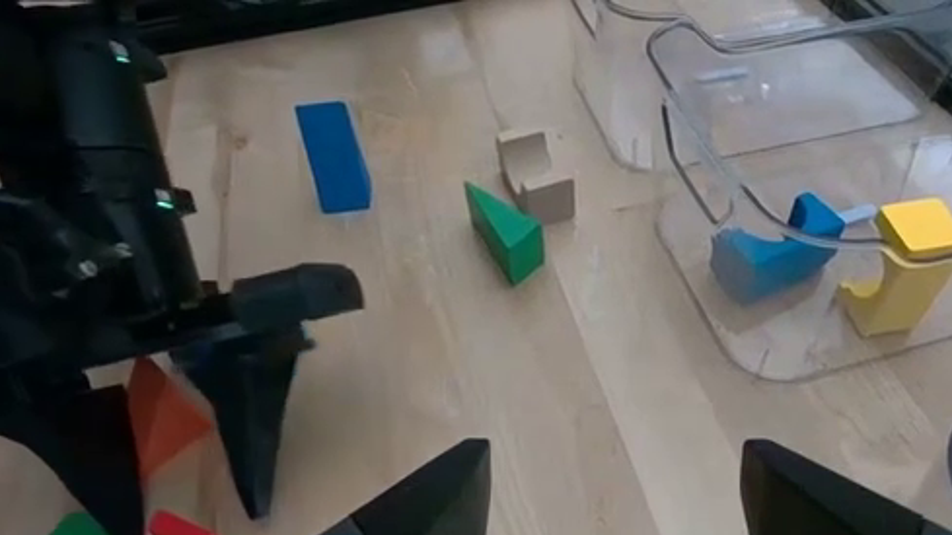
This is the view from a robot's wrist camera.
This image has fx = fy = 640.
If every pixel's x is replaced by the image width minus x, which side of the blue block at (x=329, y=139) does the yellow block at (x=888, y=302) land on, right or left?
Left
Viewing this photo the right way up, on which side of the blue block at (x=329, y=139) does the wooden block at (x=511, y=232) appear: right or left?
Right
To widen the gap between the yellow block at (x=888, y=302) and the wooden block at (x=511, y=232), which way in the picture should the yellow block at (x=888, y=302) be slid, left or right?
Right
If detections are sorted by top-left-origin y in ascending order, which comes first, the wooden block at (x=511, y=232) or the blue block at (x=329, y=139)?
The blue block
Which of the blue block at (x=329, y=139) or the yellow block at (x=888, y=302) survives longer if the picture is cropped downward from its top?
The yellow block
